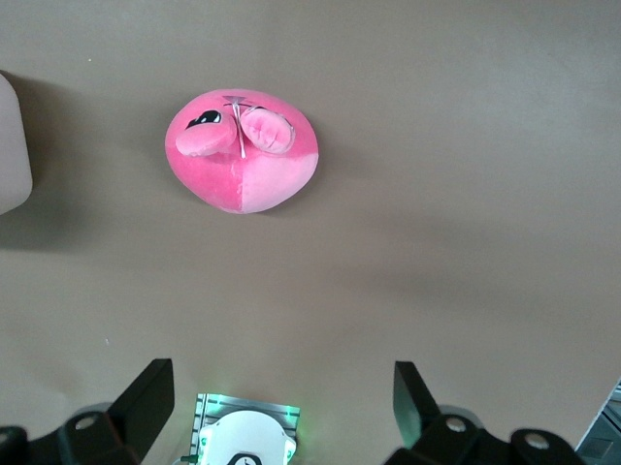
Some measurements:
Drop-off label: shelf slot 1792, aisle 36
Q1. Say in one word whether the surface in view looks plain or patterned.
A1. Plain

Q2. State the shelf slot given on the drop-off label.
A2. The shelf slot is 1792.

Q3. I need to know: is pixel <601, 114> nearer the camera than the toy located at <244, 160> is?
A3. no

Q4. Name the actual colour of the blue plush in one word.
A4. Pink

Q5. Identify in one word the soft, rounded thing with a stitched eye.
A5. Plush

